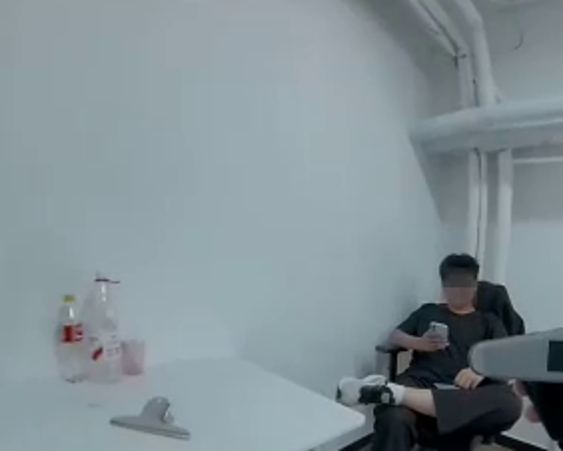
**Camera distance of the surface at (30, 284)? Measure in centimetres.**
66.9 cm, roughly.

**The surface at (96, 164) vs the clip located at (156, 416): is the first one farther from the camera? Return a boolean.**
True

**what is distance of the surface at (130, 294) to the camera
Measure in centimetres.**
84.1 cm from the camera.

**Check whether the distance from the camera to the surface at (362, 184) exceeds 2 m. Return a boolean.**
False

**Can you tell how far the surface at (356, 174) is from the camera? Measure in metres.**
The depth is 1.605 m.

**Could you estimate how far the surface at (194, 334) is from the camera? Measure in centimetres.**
It's about 95.3 cm away.

